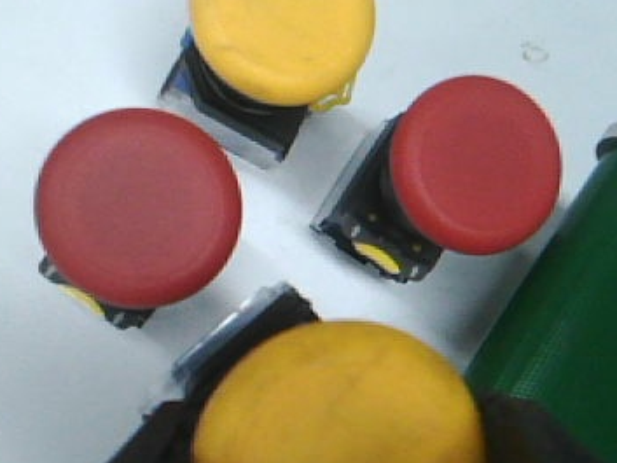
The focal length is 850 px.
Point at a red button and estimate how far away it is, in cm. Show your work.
Position in the image: (137, 196)
Edges: (35, 208), (240, 208)
Size in the image = 240 - 35 = 205 px
Real size ~ 3.8 cm
Depth = focal length * real size / size in the image = 850 * 3.8 / 205 = 15.8 cm
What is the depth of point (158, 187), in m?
0.163
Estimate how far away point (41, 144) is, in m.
0.231
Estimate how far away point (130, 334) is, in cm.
23.3
